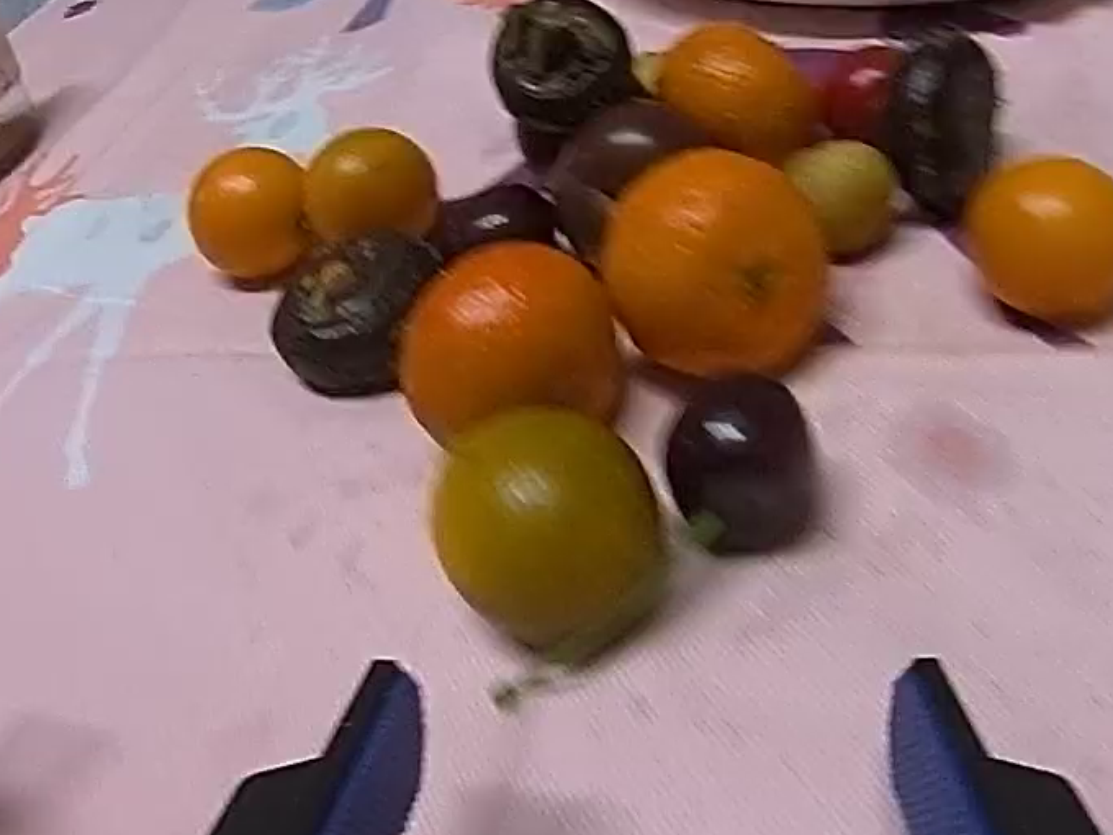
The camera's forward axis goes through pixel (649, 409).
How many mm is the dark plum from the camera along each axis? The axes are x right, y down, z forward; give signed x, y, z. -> (13, 5, 163)
